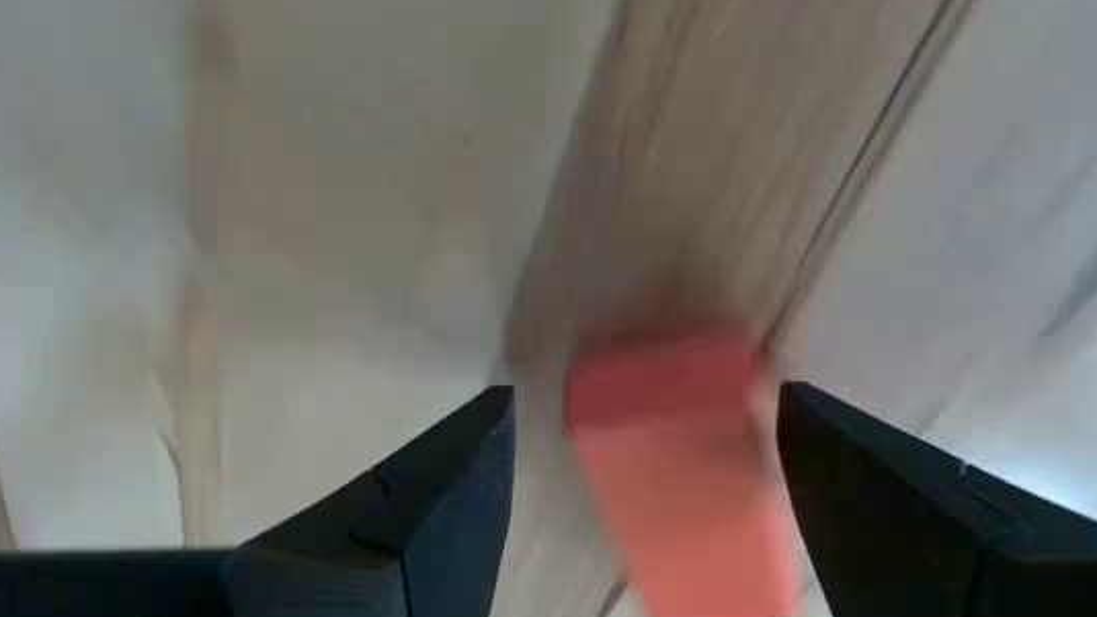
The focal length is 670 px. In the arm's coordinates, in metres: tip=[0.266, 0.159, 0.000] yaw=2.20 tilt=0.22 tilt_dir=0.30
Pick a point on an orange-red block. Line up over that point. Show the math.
Orange-red block: pixel (677, 476)
Going straight down, the gripper lands at: (655, 409)
Gap right in the picture ≈ 0.004 m
Gap up in the picture ≈ -0.007 m
Picture right, in the arm's axes = (cos(yaw), sin(yaw)) = (cos(2.20), sin(2.20)) = (-0.589, 0.808)
Picture up, in the arm's axes = (-sin(yaw), cos(yaw)) = (-0.808, -0.589)
Move = gap right × picture right + gap up × picture up = 0.004 × (-0.589, 0.808) + (-0.007) × (-0.808, -0.589) = (0.003, 0.007) m
Goal = tip + move = (0.266, 0.159) + (0.003, 0.007) = (0.269, 0.166) m
Distance to move = √(0.003² + 0.007²) = 0.008 m
Lined up already (within 0.02 m)? 0.008 < 0.02, so yes
